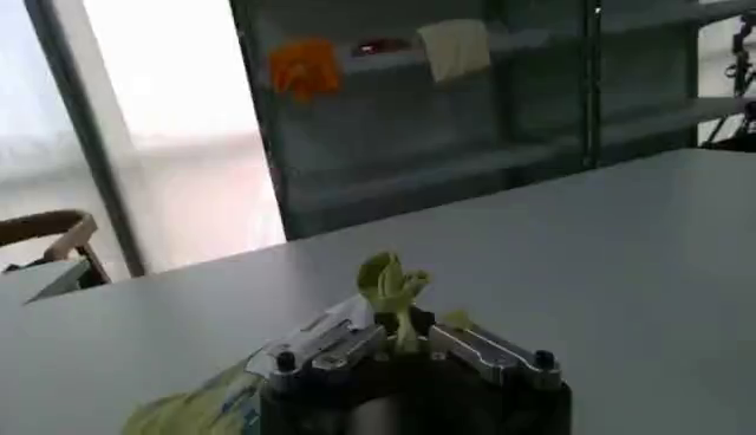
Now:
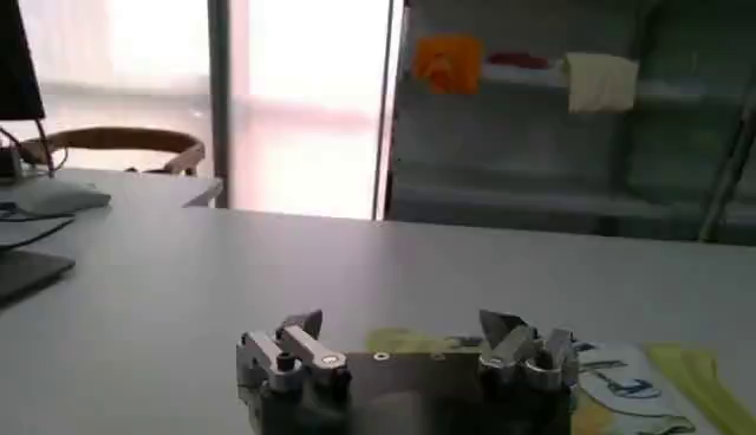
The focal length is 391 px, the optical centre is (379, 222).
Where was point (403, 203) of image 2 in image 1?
[317, 214]
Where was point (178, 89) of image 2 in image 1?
[48, 165]
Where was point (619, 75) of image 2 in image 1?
[470, 36]
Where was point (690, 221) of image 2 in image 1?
[575, 152]
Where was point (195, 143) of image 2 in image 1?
[81, 217]
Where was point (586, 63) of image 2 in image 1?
[436, 34]
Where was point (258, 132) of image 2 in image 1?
[151, 186]
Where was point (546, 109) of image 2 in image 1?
[424, 84]
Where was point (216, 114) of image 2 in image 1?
[99, 178]
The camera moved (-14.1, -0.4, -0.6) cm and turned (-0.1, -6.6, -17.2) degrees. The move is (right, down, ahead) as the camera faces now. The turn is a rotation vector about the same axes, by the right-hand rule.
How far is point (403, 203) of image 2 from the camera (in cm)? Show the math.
In image 1: (317, 214)
Lens distortion: small
Corrected for the turn = (317, 214) rotated by (0.1, 6.6, 17.2) degrees = (367, 202)
Shift in x = 367 - 403 = -36 px
Pixels from centre = 367 - 379 = -12 px
Depth = (focal length × move right - pixels from centre × move ahead) / shift = (391 × (-14.1) - (-12) × (-0.6)) / (-36) = (-5513.1 - 7.2) / (-36) = -5520.3 / (-36) = 153.3 cm
